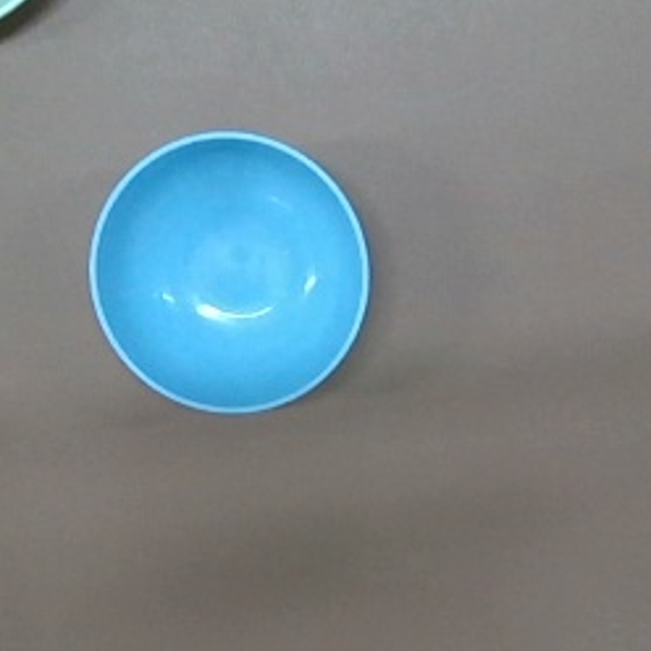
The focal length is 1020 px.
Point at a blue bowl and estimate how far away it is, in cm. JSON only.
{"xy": [227, 258], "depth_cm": 52.3}
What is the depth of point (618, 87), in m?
0.512
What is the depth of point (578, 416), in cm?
56.2
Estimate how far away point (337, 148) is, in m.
0.520
